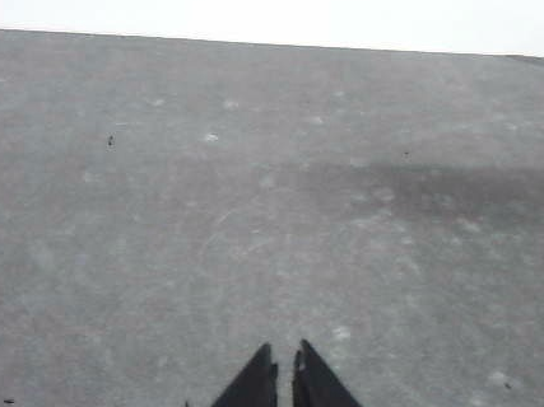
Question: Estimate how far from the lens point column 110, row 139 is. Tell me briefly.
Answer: Approximately 45.6cm.

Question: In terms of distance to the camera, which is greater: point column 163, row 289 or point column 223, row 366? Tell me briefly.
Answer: The farther one is point column 163, row 289.

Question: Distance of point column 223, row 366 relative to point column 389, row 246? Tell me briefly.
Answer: Approximately 14.2cm.

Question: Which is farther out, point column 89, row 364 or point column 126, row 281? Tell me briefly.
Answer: point column 126, row 281

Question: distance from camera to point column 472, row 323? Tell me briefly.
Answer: It's about 30.2cm away.

